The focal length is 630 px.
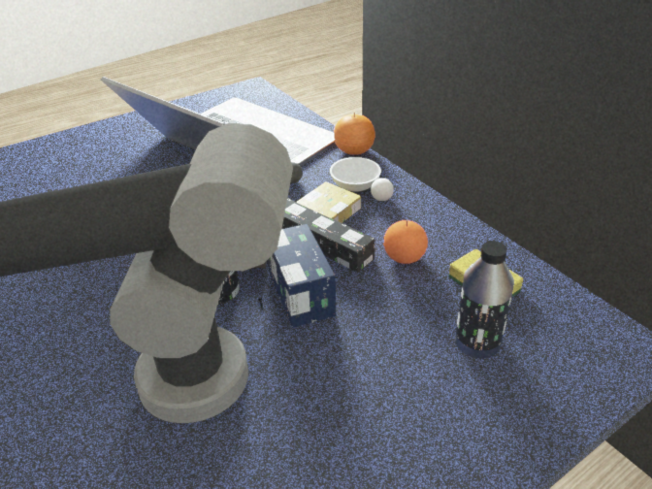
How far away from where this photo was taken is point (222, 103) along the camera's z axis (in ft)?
4.59

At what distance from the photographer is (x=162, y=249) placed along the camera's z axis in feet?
2.12

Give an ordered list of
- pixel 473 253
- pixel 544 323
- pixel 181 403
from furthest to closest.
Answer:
pixel 473 253 > pixel 544 323 > pixel 181 403

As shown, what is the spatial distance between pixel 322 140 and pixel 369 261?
1.246 feet

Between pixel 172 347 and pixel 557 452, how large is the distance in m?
0.45

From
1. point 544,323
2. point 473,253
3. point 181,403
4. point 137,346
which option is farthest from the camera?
point 473,253

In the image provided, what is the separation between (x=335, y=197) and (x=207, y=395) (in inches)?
17.57

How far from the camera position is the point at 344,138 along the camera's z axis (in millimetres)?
1188

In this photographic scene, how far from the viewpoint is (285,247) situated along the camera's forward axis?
0.88m

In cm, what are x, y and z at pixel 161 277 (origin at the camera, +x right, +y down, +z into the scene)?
(-16.6, 3.3, 64.6)

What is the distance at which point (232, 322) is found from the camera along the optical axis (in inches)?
34.57

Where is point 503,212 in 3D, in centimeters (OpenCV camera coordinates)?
(42.2, -7.5, 146.8)

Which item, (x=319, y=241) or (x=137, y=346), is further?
(x=319, y=241)

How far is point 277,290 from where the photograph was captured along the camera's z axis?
0.92 metres

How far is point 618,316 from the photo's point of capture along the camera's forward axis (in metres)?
0.86

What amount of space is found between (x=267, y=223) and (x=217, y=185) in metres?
0.06

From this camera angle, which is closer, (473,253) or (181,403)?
(181,403)

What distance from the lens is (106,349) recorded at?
84.6 centimetres

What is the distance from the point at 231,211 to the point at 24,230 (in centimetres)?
22.2

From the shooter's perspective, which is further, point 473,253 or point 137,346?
point 473,253

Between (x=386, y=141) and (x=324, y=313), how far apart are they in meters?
0.98

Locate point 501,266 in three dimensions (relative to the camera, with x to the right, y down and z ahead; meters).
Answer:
(0.210, 0.026, 0.738)

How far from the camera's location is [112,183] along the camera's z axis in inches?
24.73
